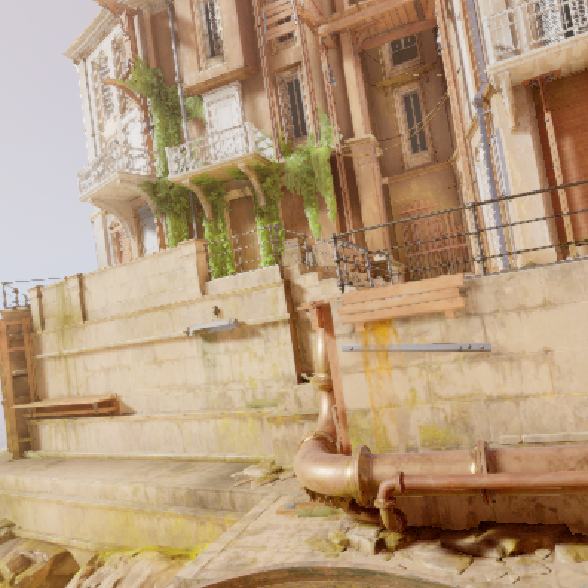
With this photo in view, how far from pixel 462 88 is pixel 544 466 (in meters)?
13.3

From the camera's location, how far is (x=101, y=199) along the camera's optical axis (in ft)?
68.2

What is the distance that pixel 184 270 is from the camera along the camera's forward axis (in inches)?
514

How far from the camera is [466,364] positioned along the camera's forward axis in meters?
6.08

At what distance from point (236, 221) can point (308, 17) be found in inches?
298

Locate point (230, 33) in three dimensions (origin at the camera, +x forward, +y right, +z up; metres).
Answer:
(18.30, -2.37, 9.95)

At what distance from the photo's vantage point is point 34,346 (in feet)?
55.9

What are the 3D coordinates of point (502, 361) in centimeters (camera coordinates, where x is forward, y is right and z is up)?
(590, 266, -86)

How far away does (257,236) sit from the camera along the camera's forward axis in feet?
60.3

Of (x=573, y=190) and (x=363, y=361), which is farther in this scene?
(x=573, y=190)

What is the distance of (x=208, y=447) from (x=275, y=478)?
311 cm

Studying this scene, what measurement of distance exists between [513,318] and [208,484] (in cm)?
734

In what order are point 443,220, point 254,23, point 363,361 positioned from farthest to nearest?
point 254,23, point 443,220, point 363,361

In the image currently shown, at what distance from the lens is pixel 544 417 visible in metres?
5.70

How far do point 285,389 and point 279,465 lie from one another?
1575mm

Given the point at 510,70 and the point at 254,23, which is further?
the point at 254,23

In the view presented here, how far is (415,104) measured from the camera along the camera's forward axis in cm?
1799

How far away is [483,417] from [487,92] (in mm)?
8661

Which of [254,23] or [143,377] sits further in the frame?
[254,23]

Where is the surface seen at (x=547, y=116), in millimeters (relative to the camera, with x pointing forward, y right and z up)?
(10429, 5745, 4015)

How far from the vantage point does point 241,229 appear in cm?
1867

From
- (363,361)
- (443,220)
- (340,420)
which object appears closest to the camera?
(363,361)

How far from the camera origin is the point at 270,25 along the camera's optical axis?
18.4 m
